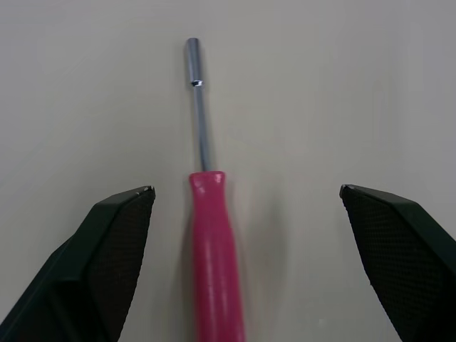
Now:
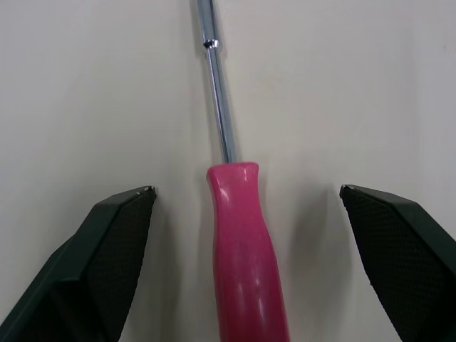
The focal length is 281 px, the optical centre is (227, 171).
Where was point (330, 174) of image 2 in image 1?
[284, 185]
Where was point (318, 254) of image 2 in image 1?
[271, 245]
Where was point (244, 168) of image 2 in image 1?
[214, 176]
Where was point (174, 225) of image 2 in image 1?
[162, 219]
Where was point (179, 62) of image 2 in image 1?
[171, 95]
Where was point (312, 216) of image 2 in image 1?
[268, 216]
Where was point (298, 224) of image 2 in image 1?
[257, 221]
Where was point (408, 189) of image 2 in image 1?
hidden
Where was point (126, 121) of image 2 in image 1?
[129, 140]
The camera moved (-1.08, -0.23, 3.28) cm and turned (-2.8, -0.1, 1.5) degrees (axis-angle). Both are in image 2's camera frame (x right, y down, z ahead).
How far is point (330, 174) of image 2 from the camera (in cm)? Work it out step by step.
In image 1: (284, 185)
Lens distortion: small
Without the rotation = (284, 185) rotated by (2.8, 0.1, -1.5) degrees = (285, 170)
Parallax in x = 285 - 330 = -45 px
Pixels from centre = 285 - 227 = 58 px
Depth = (focal length * move right - pixels from centre * move ahead) / parallax = (281 * (-1.08) - 58 * 3.28) / (-45) = (-303.48 - 190.24) / (-45) = -493.72 / (-45) = 11.0 cm
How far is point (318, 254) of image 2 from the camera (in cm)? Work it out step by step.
In image 1: (271, 245)
Lens distortion: small
Without the rotation = (271, 245) rotated by (2.8, 0.1, -1.5) degrees = (273, 229)
Parallax in x = 273 - 318 = -45 px
Pixels from centre = 273 - 227 = 46 px
Depth = (focal length * move right - pixels from centre * move ahead) / parallax = (281 * (-1.08) - 46 * 3.28) / (-45) = (-303.48 - 150.88) / (-45) = -454.36 / (-45) = 10.1 cm
